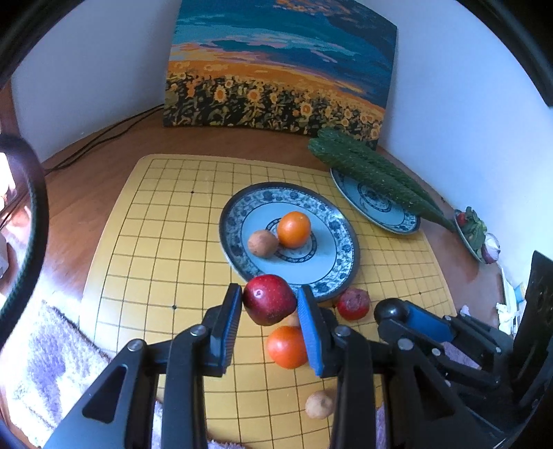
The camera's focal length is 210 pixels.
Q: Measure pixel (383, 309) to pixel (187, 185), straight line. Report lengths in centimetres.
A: 23.8 cm
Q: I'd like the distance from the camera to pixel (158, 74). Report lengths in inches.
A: 11.5 in
